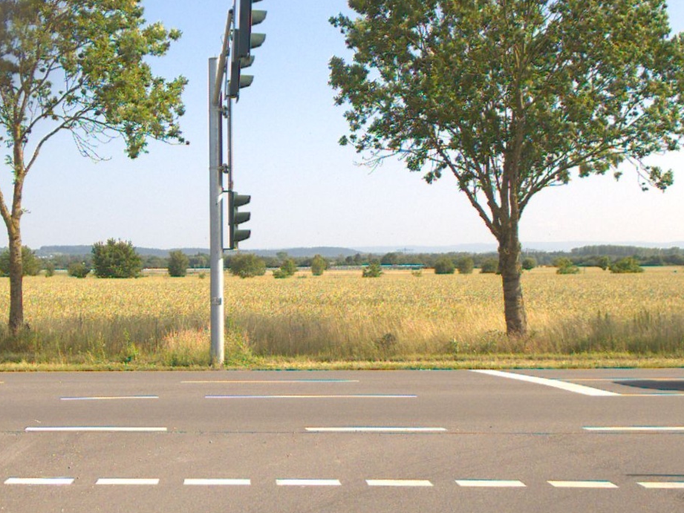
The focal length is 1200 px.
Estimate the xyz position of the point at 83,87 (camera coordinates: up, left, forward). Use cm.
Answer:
(427, 682, 3129)

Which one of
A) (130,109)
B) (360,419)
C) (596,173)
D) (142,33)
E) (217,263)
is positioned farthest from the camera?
(596,173)

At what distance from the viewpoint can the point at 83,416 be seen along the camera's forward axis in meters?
13.9

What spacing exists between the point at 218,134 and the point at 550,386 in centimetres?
947

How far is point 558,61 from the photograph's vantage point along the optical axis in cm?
3400

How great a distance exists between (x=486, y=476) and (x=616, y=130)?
2702 centimetres

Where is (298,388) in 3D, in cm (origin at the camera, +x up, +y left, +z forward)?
(-191, 66, 1820)

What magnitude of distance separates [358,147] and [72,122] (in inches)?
334

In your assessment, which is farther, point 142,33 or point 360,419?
point 142,33

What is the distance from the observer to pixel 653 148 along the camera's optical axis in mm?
31553

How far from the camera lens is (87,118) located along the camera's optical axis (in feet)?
110

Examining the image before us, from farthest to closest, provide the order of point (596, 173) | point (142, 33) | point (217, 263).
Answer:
point (596, 173), point (142, 33), point (217, 263)

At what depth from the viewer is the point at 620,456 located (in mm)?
10894

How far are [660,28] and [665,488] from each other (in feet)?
85.5

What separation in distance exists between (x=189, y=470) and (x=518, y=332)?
25.6m

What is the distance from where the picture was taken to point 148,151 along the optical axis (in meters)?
34.5

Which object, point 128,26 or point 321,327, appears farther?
point 321,327

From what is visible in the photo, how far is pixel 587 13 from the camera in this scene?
30434mm

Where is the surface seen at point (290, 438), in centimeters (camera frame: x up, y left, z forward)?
(-172, 52, 1190)

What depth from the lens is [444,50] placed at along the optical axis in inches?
1470

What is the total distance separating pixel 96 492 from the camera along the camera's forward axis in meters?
8.64

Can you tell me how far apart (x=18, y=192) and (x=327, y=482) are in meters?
25.1

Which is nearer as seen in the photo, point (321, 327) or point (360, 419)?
point (360, 419)
